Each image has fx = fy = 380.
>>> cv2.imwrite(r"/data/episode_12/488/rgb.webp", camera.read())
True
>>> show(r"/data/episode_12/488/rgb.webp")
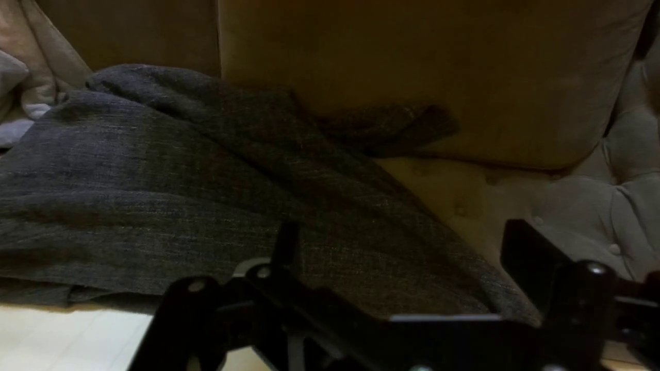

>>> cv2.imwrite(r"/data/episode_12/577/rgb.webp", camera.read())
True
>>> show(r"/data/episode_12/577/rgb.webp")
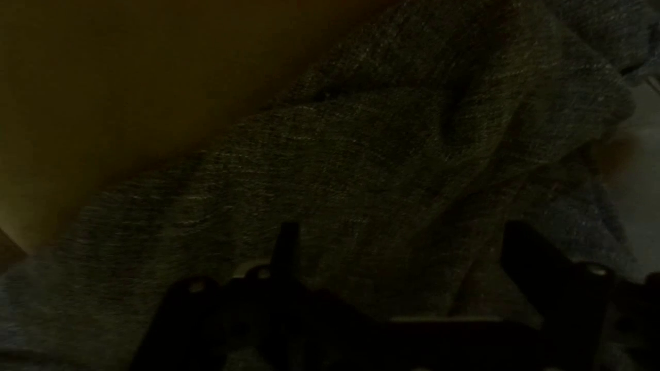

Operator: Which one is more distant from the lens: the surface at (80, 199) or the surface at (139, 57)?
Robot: It would be the surface at (80, 199).
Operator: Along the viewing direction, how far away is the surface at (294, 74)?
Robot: Roughly 37.3 cm.
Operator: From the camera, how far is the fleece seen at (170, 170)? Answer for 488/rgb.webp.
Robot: Looks like 70.2 cm.
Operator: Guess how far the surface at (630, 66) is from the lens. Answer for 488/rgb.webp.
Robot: Roughly 70.3 cm.
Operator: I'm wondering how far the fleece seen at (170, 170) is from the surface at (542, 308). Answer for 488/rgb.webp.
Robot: 68.5 cm
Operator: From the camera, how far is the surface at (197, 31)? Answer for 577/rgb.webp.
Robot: I'd estimate 33.2 cm.
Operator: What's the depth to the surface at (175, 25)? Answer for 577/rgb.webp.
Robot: Somewhere near 32.5 cm.
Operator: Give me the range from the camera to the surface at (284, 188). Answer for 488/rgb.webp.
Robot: The surface at (284, 188) sits about 72.4 cm away.
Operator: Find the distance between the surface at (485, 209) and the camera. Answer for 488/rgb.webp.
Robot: Roughly 75.4 cm from the viewpoint.
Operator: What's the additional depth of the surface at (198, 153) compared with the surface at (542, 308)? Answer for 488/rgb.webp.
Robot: I'd say 58.9 cm.
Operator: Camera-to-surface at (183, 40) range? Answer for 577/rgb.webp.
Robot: Somewhere near 33.2 cm.
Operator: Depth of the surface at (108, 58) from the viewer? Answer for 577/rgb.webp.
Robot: It's about 32.6 cm away.
